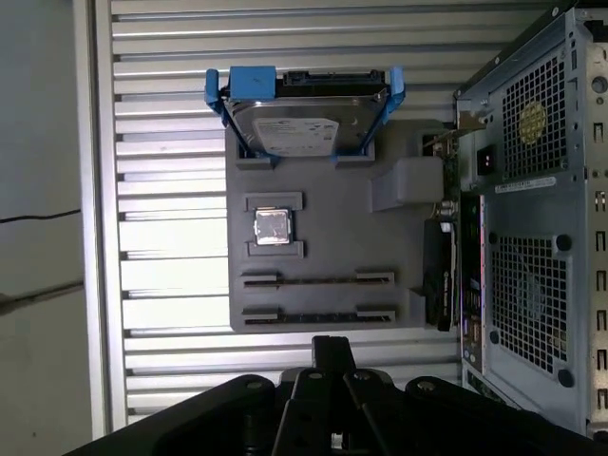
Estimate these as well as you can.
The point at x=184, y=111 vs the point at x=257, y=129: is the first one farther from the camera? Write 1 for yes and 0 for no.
1
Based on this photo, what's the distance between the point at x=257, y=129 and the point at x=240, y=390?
20.6cm
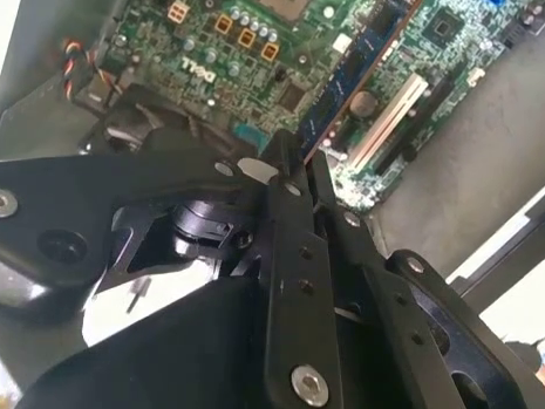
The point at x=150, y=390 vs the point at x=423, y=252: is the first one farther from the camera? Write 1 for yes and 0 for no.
0
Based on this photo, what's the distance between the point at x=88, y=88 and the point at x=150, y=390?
26.8cm
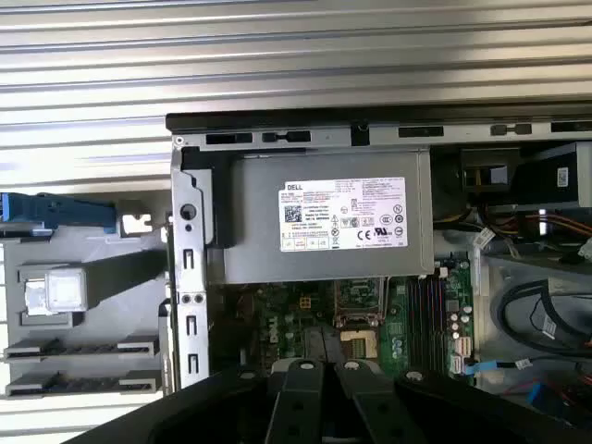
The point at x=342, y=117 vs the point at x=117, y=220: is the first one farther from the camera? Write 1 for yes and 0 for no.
0
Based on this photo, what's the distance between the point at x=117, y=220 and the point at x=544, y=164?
35.0cm
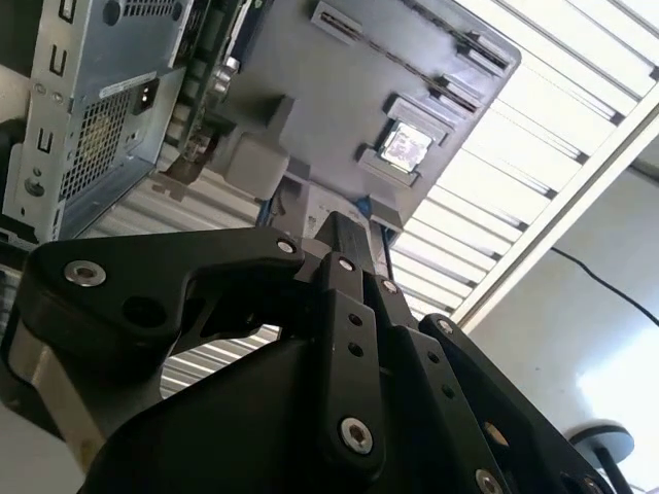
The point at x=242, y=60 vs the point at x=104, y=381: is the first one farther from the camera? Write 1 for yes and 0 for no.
1
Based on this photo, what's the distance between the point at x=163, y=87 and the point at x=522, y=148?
30.6cm
